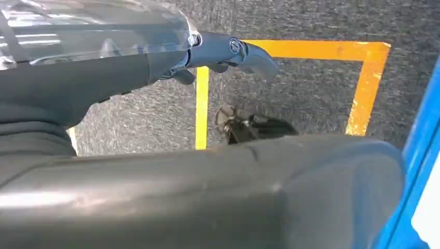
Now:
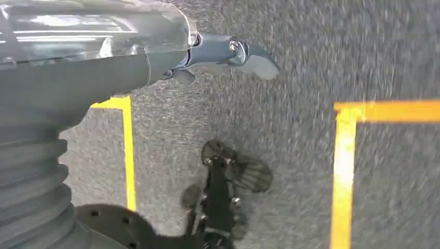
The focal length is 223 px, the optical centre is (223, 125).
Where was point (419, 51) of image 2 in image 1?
out of view
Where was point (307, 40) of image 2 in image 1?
out of view
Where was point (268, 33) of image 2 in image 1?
out of view
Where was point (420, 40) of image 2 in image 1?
out of view
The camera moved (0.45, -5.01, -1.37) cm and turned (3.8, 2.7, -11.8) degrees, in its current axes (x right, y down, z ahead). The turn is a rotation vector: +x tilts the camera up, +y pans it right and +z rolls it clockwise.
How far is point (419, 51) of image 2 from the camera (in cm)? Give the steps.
Match in image 1: out of view, so can't triangulate
Estimated depth ~ 26.3 cm
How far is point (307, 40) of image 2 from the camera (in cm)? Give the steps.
Match in image 1: out of view, so can't triangulate
Estimated depth ~ 30.8 cm
